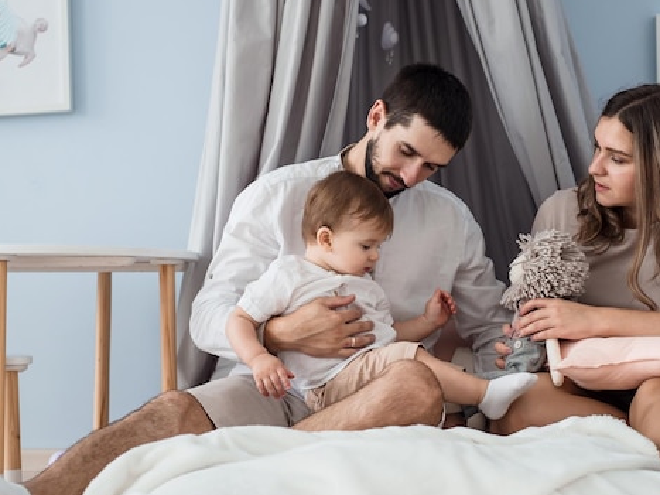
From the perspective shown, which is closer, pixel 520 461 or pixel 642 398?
pixel 520 461

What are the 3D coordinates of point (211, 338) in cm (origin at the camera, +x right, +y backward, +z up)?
(-25, -214, -19)

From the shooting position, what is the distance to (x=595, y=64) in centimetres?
280

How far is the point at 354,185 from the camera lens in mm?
2011

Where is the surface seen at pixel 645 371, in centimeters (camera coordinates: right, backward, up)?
(56, -179, -22)

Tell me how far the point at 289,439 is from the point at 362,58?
1.44 metres

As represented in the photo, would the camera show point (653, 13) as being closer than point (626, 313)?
No

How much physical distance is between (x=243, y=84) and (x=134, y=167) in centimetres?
74

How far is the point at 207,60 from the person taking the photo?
301 cm

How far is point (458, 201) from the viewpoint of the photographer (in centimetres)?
241

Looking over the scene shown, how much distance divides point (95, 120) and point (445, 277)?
130 centimetres

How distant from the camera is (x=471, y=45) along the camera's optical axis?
262cm

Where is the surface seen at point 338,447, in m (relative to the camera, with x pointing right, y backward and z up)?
(0.01, -1.33, -0.27)

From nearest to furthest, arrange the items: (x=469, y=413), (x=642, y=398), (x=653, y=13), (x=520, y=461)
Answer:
(x=520, y=461), (x=642, y=398), (x=469, y=413), (x=653, y=13)

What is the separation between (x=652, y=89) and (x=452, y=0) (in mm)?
685

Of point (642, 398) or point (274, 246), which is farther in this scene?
point (274, 246)

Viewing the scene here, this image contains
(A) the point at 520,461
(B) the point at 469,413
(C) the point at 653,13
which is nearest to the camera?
(A) the point at 520,461

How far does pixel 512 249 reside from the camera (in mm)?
2575

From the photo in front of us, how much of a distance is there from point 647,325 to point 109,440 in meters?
1.01

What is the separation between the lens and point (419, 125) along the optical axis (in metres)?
2.15

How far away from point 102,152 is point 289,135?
32.3 inches

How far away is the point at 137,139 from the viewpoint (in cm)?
303

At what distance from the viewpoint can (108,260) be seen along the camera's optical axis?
2400 mm
